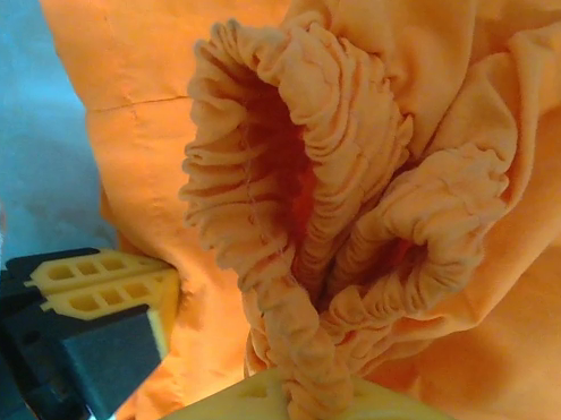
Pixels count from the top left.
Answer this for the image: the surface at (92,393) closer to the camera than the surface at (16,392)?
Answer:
no
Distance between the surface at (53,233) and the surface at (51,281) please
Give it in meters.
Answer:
0.049 m
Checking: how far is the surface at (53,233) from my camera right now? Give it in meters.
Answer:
0.225 m
